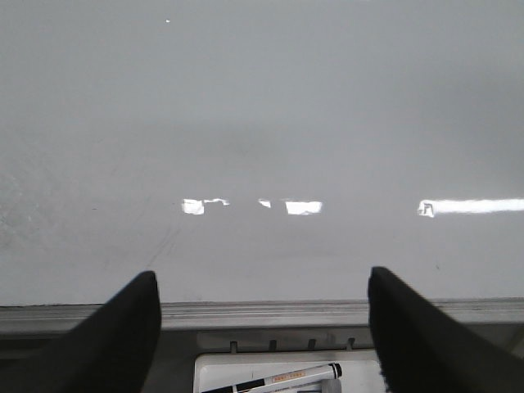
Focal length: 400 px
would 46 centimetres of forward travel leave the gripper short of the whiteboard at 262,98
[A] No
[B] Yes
[A] No
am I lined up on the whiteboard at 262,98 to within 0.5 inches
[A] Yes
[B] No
[B] No
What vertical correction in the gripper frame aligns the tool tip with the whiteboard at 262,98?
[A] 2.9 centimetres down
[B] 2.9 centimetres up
[B] 2.9 centimetres up
